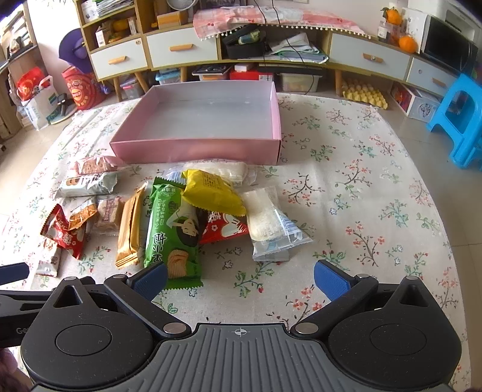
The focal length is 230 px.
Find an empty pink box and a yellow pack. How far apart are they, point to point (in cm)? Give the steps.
Empty pink box: pixel (196, 149), depth ≈ 29.2 cm
Yellow pack: pixel (211, 193), depth ≈ 20.1 cm
Offset across the image ≈ 7.3 cm
Depth offset = 29.2 - 20.1 = 9.1 cm
Distance = sqrt(offset across the image^2 + depth offset^2) = sqrt(7.3^2 + 9.1^2) = 11.7 cm
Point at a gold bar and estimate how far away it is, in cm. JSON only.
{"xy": [129, 229], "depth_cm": 21.6}
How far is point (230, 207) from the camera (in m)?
0.207
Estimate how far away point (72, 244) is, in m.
0.223
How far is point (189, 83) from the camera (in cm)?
38.8
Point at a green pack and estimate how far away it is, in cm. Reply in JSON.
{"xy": [172, 229], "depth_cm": 19.6}
